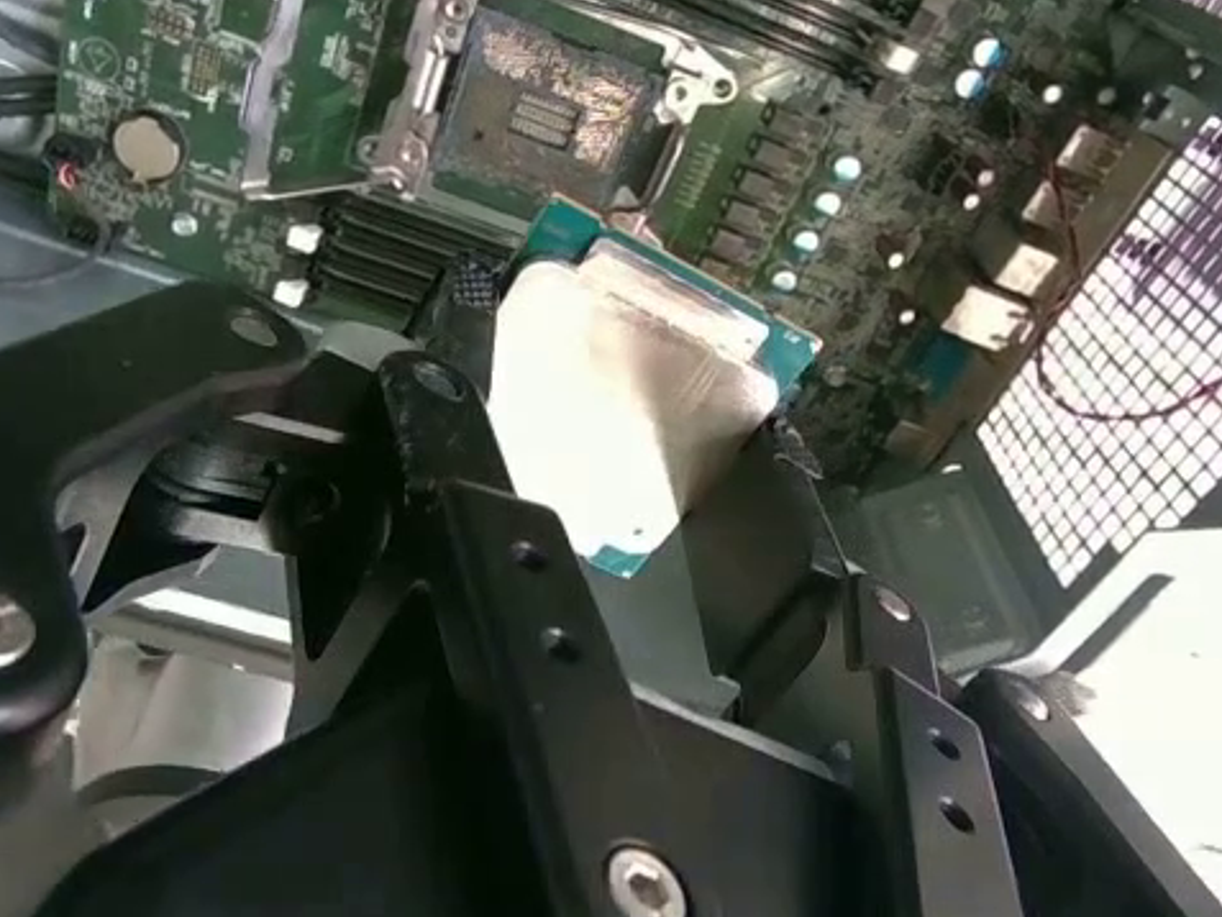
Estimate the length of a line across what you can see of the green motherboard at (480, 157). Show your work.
True span ≈ 30.0 cm
Edges: (60, 157), (1043, 157)
Span in pixels = 1043 − 60 = 983 px
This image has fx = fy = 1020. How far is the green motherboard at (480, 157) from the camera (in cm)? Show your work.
Depth = focal length × true span ÷ span in pixels = 1020 × 30.0 ÷ 983 = 31.1 cm
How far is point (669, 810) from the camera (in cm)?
6.8
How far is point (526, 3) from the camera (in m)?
0.289
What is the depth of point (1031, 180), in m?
0.308
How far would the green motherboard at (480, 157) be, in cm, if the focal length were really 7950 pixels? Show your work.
Depth = focal length × true span ÷ span in pixels = 7950 × 30.0 ÷ 983 = 242.6 cm
